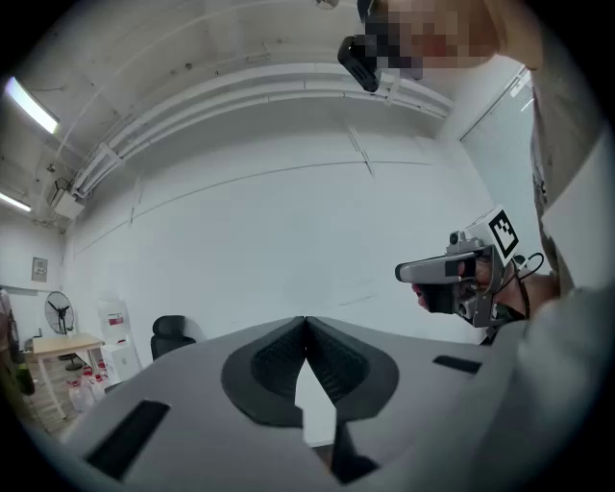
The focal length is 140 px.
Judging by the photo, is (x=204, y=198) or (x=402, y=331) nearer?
(x=402, y=331)

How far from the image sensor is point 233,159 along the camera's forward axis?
1025 mm

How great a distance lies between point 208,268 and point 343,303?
922mm

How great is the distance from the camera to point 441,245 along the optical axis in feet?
3.055

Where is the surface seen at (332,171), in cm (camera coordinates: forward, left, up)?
(101.6, -19.4, 56.2)

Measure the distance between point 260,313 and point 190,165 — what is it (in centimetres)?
140.9

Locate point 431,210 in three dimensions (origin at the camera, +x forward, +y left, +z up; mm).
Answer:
(986, -1052, 295)

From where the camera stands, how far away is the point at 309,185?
0.987 m

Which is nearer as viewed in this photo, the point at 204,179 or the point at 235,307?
the point at 235,307

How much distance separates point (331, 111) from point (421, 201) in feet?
4.099

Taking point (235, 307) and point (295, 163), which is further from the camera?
point (295, 163)

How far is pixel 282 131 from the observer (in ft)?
3.598

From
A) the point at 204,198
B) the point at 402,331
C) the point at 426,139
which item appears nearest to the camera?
the point at 402,331

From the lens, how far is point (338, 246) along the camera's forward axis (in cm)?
91.2

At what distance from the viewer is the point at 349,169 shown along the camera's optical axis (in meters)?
1.025

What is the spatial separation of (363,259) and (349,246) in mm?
129

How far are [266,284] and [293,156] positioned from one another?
0.979 meters

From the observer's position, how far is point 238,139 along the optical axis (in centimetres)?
107.2

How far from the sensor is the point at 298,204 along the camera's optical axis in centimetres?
96.0

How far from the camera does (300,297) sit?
852 mm

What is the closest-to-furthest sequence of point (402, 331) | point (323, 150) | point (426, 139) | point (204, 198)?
point (402, 331) → point (204, 198) → point (323, 150) → point (426, 139)

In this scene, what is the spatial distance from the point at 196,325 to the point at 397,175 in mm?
1933

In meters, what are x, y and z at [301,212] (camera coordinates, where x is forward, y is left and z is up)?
(0.948, 0.040, 0.220)
